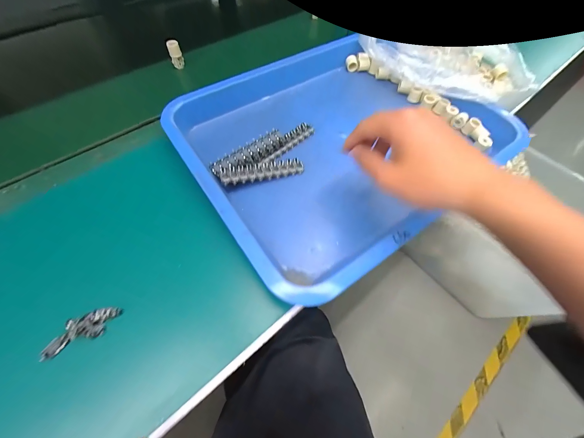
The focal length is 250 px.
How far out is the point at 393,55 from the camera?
16.20 inches

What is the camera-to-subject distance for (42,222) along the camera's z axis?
0.305m

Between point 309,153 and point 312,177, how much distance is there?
0.131 feet

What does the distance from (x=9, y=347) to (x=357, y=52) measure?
2.499 feet

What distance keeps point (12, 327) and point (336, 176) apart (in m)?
0.535

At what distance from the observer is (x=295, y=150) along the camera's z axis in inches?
13.75

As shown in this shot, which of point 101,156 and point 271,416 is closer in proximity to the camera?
point 271,416

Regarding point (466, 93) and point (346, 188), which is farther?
point (466, 93)

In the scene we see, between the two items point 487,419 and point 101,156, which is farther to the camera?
point 487,419

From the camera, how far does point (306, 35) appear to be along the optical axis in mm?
589

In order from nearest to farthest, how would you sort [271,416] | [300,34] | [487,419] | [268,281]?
[268,281], [271,416], [300,34], [487,419]

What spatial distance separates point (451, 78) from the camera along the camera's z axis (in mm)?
388

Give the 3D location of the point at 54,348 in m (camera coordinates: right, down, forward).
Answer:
(-0.219, 0.120, 0.228)

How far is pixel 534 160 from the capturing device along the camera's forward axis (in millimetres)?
911

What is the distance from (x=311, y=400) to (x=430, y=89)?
49.2cm

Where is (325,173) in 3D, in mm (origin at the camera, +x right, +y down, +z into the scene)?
(45, -61, 333)

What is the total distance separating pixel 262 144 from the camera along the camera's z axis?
33.8 centimetres

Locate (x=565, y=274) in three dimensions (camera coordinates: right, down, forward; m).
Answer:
(0.188, 0.038, 0.169)

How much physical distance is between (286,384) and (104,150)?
39.2cm

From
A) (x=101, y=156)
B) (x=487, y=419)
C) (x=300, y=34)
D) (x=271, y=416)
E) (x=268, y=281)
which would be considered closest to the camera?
(x=268, y=281)

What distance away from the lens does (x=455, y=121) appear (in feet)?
1.286

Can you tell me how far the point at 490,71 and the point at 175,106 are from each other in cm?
54.7

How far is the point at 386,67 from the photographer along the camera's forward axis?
1.415 feet
